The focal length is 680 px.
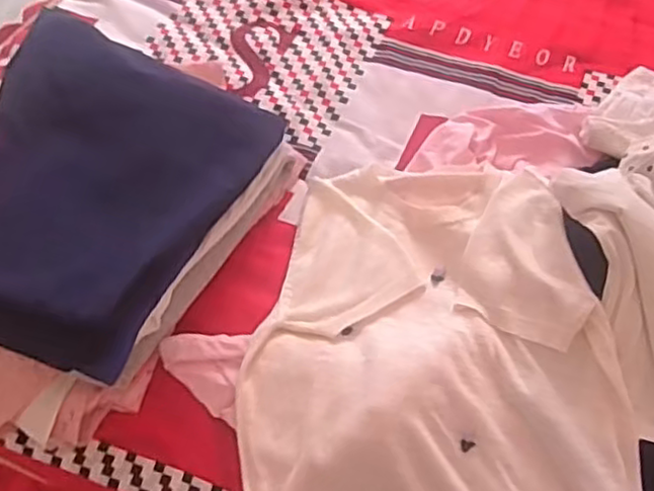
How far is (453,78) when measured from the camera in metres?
0.958

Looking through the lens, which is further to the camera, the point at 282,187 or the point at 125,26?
the point at 125,26

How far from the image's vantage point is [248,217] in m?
0.800

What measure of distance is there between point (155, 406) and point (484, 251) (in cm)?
38.0

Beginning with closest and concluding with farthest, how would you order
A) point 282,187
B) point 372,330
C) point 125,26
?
1. point 372,330
2. point 282,187
3. point 125,26

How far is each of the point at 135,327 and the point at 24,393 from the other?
14.8cm

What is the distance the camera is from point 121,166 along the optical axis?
2.347 ft

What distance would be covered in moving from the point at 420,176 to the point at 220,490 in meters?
0.412

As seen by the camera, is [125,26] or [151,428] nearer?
[151,428]

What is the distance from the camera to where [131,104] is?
759mm

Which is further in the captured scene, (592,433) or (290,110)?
(290,110)

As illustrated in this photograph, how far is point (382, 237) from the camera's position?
79.4 cm

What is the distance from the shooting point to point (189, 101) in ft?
2.554

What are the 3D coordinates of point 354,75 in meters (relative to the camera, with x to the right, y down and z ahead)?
(0.043, -0.240, 0.956)

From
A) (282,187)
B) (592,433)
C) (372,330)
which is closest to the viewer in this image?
(592,433)

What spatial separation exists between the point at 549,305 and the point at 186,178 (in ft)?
1.287

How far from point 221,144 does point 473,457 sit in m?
0.419

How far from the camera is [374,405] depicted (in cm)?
64.9

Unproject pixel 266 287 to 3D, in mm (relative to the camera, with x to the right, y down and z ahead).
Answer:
(-62, 45, 773)

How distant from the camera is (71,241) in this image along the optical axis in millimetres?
664

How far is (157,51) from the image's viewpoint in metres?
0.987

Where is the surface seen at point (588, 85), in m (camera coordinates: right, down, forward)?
(0.376, -0.230, 0.925)

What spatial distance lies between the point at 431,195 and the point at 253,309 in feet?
0.798
